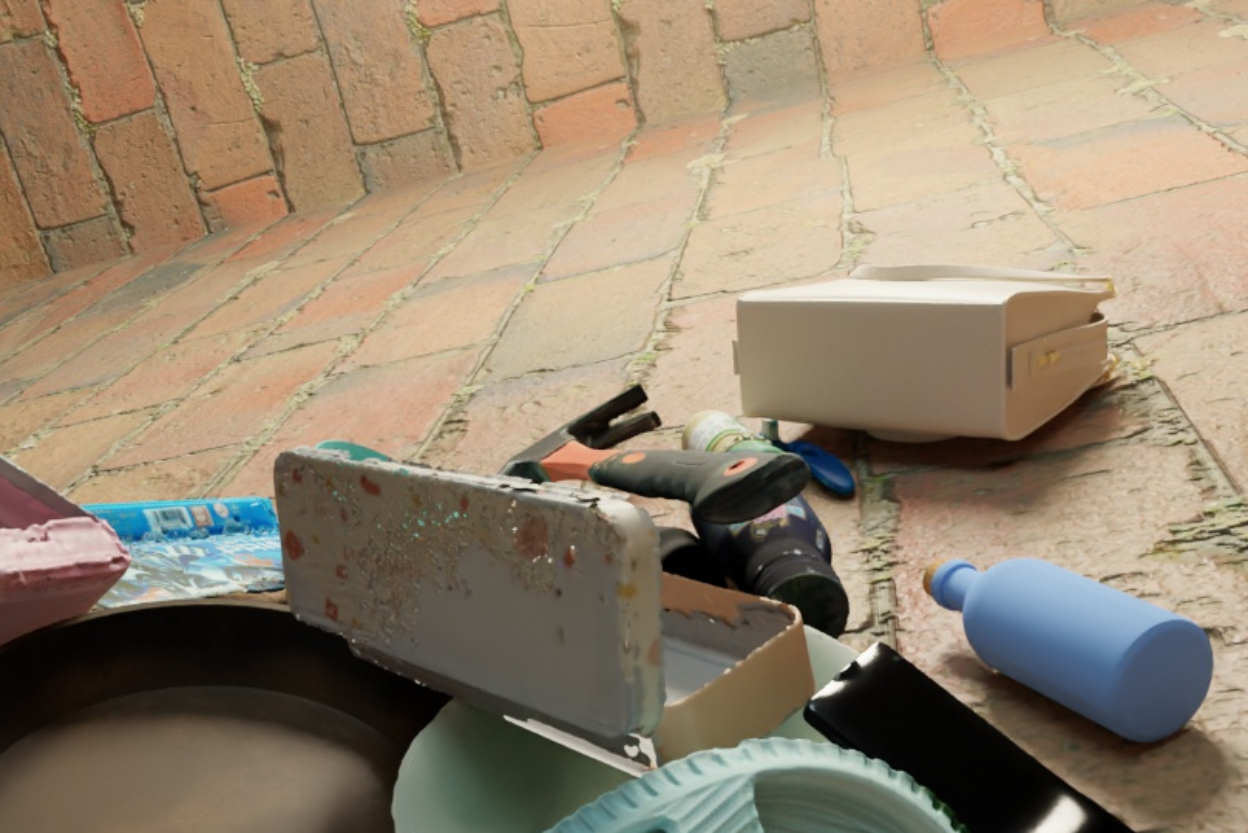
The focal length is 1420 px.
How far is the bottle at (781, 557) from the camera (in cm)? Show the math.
Opposite edges: (792, 497), (835, 637)
True size ~ 7.1 cm
Size in pixels = sqrt((835 - 792)**2 + (637 - 497)**2) = 146 px
Distance = focal length * true size / size in pixels = 1420 * 7.1 / 146 = 69.1 cm
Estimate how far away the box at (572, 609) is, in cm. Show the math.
Opposite edges: (274, 469), (805, 699)
True size ~ 21.3 cm
Size in pixels = sqrt((805 - 274)**2 + (699 - 469)**2) = 579 px
Distance = focal length * true size / size in pixels = 1420 * 21.3 / 579 = 52.2 cm
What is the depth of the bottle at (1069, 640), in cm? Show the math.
Opposite edges: (925, 578), (1204, 700)
True size ~ 12.0 cm
Size in pixels = sqrt((1204 - 925)**2 + (700 - 578)**2) = 305 px
Distance = focal length * true size / size in pixels = 1420 * 12.0 / 305 = 55.9 cm
